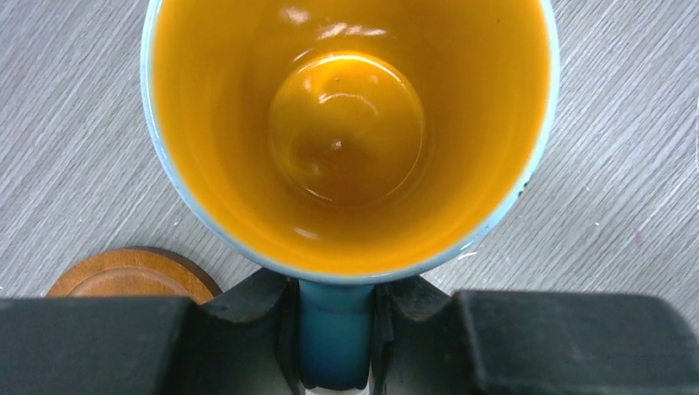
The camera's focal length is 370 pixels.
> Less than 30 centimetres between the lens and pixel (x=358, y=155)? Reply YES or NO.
YES
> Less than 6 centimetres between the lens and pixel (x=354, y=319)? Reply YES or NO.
NO
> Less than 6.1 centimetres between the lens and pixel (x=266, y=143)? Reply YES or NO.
NO
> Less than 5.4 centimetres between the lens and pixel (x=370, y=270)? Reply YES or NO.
NO
